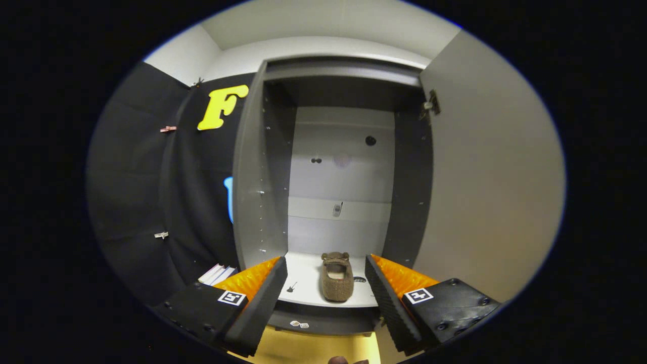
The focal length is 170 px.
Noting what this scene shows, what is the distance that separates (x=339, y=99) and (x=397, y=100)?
0.17 meters

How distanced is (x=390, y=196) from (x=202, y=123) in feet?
3.14

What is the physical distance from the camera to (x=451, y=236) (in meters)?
0.19

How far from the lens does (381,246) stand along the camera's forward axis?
20.42 inches

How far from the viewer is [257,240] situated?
32.4 cm

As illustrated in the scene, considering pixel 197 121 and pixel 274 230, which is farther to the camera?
pixel 197 121

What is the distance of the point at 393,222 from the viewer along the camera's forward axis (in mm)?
465

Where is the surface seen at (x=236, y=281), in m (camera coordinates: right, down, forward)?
(-0.067, 0.078, 0.089)

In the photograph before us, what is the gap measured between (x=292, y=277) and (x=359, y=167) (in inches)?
16.49

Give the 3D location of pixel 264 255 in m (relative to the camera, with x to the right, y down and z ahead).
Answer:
(-0.153, 0.184, 0.349)

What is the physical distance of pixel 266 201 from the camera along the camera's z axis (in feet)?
1.23

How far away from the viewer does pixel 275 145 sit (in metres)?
0.40

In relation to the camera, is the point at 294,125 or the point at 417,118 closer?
the point at 417,118

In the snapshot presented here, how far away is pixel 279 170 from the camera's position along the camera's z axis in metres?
0.44

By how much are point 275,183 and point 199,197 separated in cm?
53.2

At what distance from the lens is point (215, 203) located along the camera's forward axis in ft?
2.10
